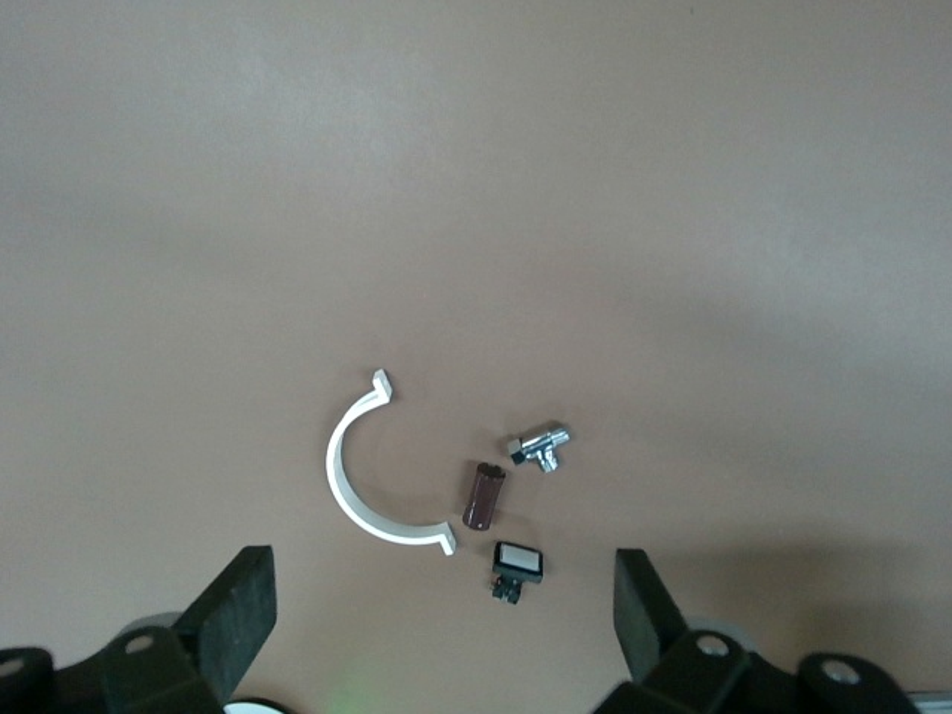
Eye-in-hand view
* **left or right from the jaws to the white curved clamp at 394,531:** Left
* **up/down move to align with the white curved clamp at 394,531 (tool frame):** 146 mm down
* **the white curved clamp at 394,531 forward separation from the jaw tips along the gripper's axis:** 410 mm
